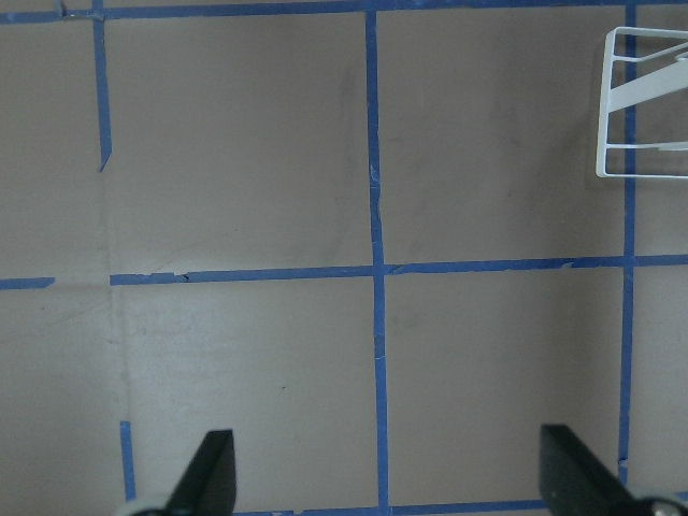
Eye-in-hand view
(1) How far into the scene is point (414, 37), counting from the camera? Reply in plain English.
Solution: The estimated depth of point (414, 37) from the camera is 44.6 centimetres.
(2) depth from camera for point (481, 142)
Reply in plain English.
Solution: Relative to the camera, point (481, 142) sits at a depth of 45.8 centimetres.
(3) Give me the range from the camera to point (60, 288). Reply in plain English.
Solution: Looking through the camera, point (60, 288) is about 46.4 centimetres away.
